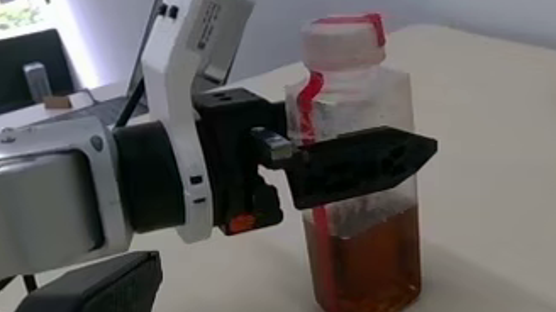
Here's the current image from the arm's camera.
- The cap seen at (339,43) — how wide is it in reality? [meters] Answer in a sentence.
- The breadth of the cap seen at (339,43) is about 0.024 meters.
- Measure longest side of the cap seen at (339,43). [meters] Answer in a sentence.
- In the real world, the longest dimension of the cap seen at (339,43) is about 0.038 meters.
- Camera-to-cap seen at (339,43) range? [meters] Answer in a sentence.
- The cap seen at (339,43) lies at roughly 0.301 meters from the camera.
